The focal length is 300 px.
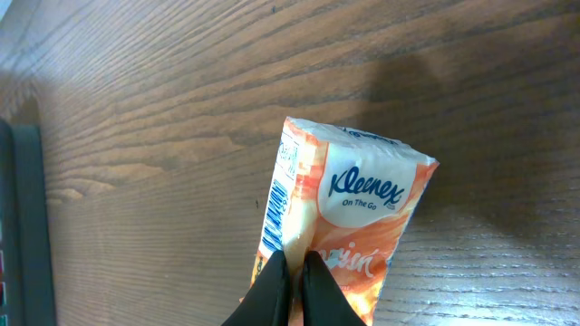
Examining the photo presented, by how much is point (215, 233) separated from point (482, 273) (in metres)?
0.153

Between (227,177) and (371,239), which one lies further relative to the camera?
(227,177)

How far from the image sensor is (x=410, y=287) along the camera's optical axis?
0.128m

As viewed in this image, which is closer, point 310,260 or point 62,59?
point 310,260

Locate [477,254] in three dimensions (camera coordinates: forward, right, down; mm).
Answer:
(113, 72, 36)

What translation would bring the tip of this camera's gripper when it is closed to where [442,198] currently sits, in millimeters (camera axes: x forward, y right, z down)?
(25, 62, -19)

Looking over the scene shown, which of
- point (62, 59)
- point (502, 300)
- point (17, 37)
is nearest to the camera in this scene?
point (502, 300)

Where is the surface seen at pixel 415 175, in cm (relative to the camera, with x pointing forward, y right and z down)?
(8.9, 3.7, 0.4)

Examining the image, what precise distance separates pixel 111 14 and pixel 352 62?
10.19 inches

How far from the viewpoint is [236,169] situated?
186 millimetres

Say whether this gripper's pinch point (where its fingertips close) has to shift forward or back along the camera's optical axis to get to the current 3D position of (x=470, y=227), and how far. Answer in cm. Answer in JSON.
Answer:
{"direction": "forward", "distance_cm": 1.9}

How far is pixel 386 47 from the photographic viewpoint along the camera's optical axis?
0.132 meters

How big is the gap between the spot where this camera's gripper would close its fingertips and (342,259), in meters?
0.017

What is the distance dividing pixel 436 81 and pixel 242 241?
138 mm

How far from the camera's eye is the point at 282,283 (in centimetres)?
7.3

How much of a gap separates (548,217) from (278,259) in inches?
3.74

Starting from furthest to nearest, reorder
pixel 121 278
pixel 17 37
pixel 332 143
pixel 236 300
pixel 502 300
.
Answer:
pixel 17 37 > pixel 121 278 > pixel 236 300 > pixel 502 300 > pixel 332 143

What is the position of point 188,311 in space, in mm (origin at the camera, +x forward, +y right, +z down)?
(217, -77, 111)

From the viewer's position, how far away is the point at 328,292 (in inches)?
2.61

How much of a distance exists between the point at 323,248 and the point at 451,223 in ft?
0.201

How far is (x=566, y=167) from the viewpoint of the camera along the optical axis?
0.098 meters

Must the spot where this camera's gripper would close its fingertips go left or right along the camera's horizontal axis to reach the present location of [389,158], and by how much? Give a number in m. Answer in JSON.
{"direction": "right", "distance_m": 0.029}

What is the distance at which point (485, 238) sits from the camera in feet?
0.367

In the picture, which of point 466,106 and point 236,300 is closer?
point 466,106

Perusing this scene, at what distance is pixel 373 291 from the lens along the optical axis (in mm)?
107

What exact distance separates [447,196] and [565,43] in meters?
0.065

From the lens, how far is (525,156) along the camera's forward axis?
0.105 meters
